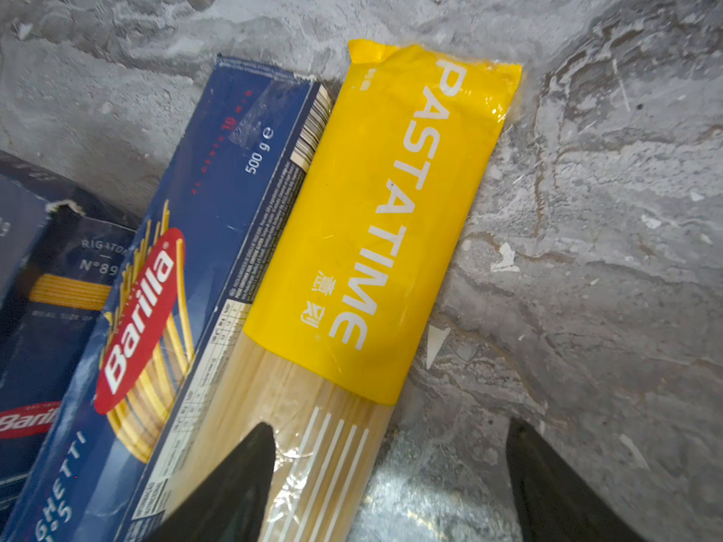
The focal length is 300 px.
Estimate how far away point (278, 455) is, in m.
0.123
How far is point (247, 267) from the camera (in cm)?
14.4
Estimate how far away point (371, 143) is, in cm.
13.9
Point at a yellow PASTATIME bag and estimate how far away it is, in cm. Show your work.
Pixel: (358, 268)
Opposite edges: (317, 374), (437, 53)
Apparent span = sqrt((437 - 317)^2 + (374 - 53)^2) = 343 px
Physical span: about 14.6 cm
Depth = focal length * physical span / apparent span = 300 * 14.6 / 343 = 12.8 cm
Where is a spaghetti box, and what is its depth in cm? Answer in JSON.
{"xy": [168, 328], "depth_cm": 13.4}
